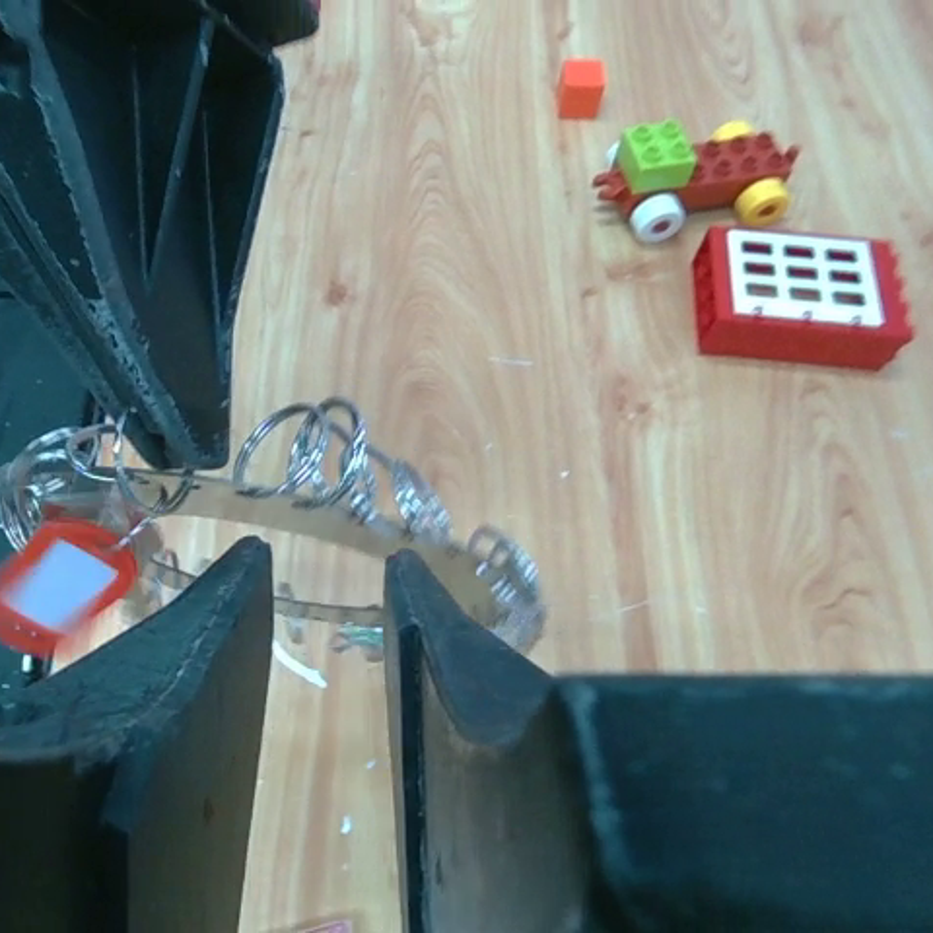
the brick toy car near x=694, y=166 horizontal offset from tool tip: 7in to the right.
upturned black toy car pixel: Upturned black toy car not found.
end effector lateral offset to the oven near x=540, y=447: Not in the image.
